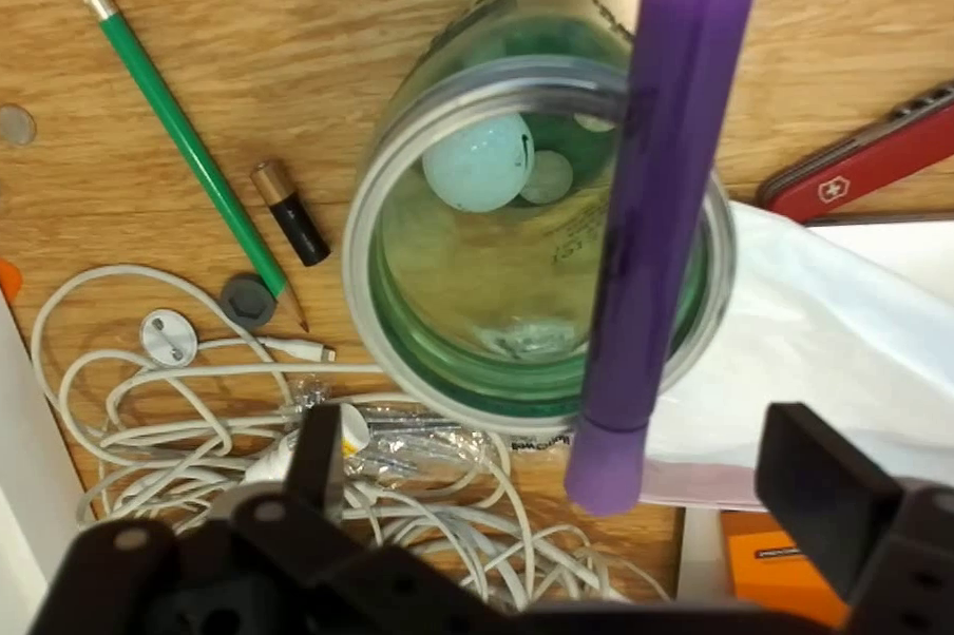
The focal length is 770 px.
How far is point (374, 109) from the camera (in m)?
0.322
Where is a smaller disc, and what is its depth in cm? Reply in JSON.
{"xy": [549, 178], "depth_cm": 31.6}
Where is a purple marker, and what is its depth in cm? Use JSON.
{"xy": [652, 197], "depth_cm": 13.9}
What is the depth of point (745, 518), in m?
0.370
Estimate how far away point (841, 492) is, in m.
0.129
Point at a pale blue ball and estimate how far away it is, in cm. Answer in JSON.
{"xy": [477, 161], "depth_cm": 28.4}
